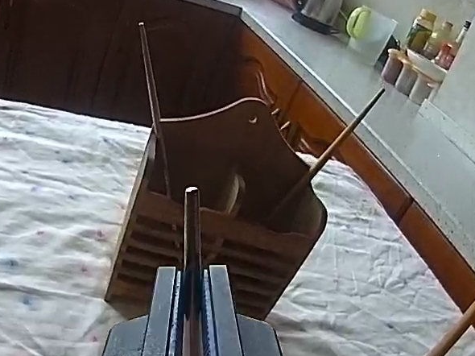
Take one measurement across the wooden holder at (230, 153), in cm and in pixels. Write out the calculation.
Physical span: about 15.0 cm
Opposite edges: (133, 188), (320, 236)
Span in the image = sqrt((320 - 133)^2 + (236 - 188)^2) = 193 px
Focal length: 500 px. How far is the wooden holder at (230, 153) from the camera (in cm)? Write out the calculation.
Distance from the camera = focal length * physical span / span in the image = 500 * 15.0 / 193 = 38.9 cm
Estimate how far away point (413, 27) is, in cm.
142.1
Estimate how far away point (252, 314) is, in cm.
42.2
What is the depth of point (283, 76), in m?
1.230
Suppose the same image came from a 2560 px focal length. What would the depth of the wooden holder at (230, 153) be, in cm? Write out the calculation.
Distance from the camera = focal length * physical span / span in the image = 2560 * 15.0 / 193 = 199.0 cm
